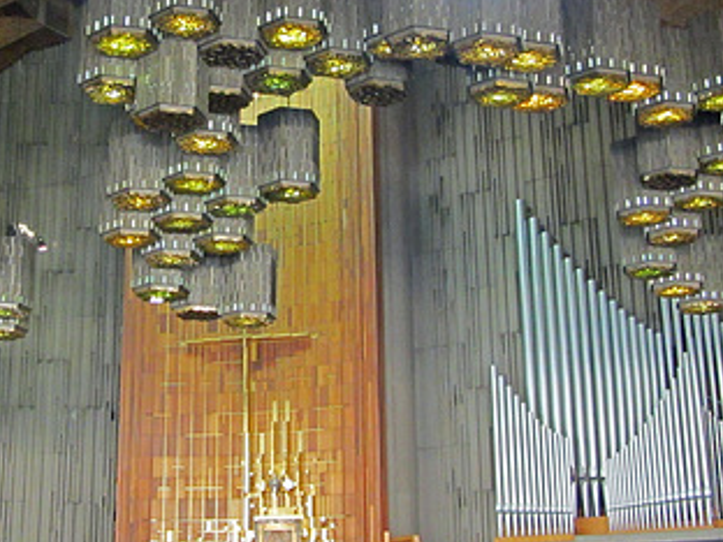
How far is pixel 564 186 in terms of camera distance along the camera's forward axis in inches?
971

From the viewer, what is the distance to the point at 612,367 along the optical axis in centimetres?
2254

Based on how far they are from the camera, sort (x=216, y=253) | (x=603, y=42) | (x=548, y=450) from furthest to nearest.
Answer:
(x=548, y=450)
(x=216, y=253)
(x=603, y=42)

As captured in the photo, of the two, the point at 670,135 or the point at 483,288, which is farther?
the point at 483,288

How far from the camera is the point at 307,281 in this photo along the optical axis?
25282 mm

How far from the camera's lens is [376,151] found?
25.5m

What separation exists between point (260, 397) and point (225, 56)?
1174 centimetres

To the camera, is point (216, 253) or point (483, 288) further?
point (483, 288)

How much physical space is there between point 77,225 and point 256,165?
12193 millimetres

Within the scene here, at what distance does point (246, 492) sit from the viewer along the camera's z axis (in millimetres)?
24562

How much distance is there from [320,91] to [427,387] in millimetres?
5983

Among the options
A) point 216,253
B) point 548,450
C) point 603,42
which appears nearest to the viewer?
point 603,42

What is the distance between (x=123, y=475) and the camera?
1004 inches

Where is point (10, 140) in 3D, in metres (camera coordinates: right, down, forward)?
(-7.45, -2.78, 28.28)

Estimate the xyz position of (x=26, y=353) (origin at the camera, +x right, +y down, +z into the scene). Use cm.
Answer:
(-687, 170, 2751)

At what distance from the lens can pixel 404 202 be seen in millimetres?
26222

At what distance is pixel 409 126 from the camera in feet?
87.5

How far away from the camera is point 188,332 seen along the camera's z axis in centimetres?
2583

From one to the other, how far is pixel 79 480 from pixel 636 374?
1108 centimetres

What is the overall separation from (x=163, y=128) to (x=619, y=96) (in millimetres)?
5069

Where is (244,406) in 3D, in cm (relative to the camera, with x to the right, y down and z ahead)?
(-215, 249, 2498)

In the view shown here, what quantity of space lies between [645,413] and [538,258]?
11.8 ft

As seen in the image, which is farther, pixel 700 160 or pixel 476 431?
pixel 476 431
